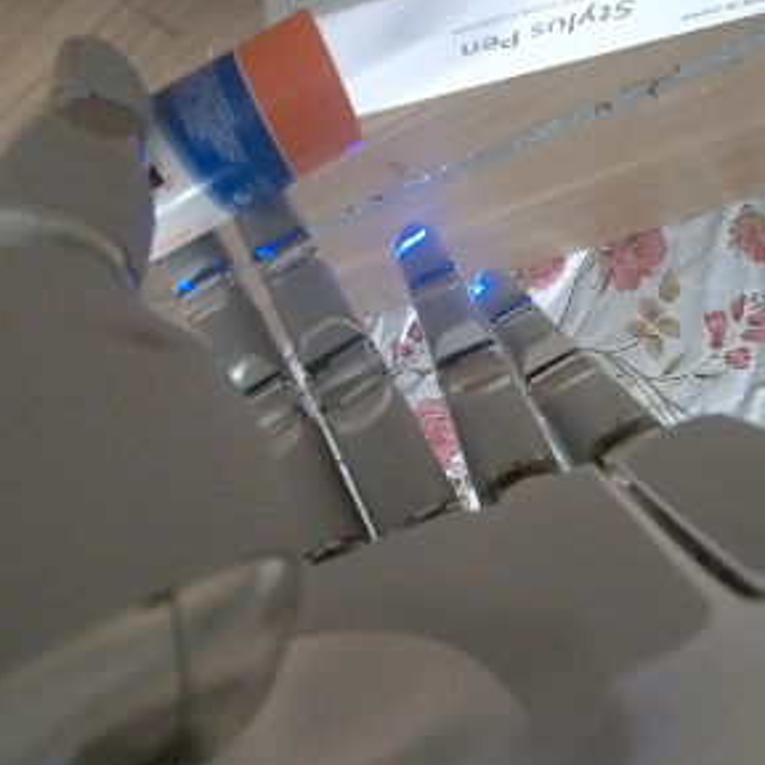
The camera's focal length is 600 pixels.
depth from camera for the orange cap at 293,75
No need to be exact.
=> 12 centimeters
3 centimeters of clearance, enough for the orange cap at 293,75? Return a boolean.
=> True
